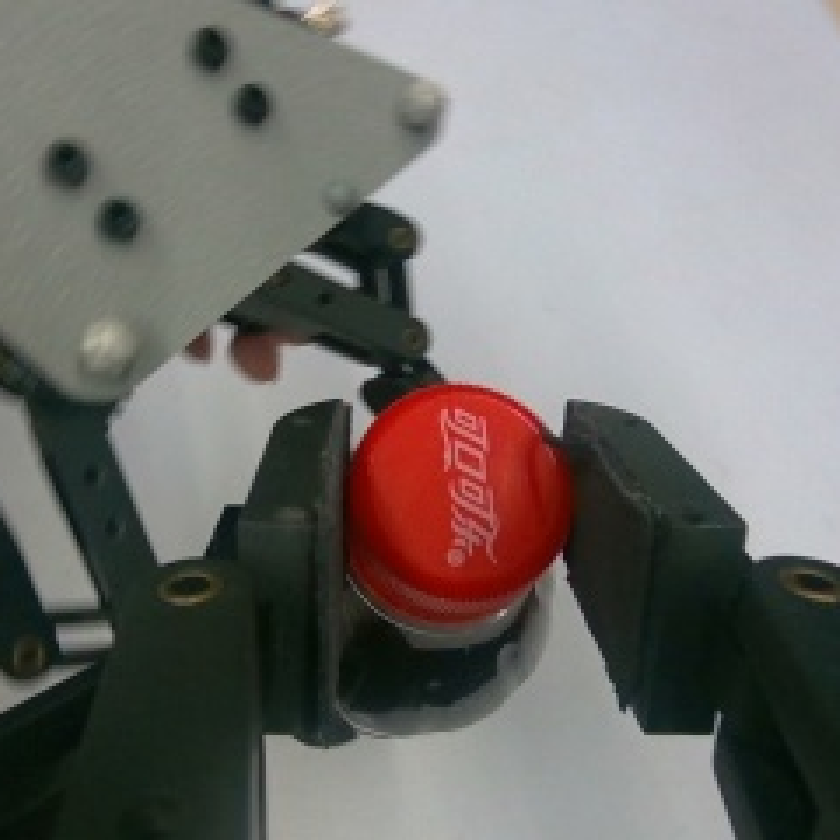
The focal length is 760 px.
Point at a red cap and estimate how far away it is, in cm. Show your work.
Location: (456, 481)
Edge pixels: (460, 386), (460, 621)
Apparent span = 621 - 386 = 235 px
True span ~ 2.8 cm
Distance = focal length * true span / apparent span = 760 * 2.8 / 235 = 9.1 cm
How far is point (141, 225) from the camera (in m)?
0.082
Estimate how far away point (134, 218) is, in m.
0.081
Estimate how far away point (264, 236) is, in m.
0.089
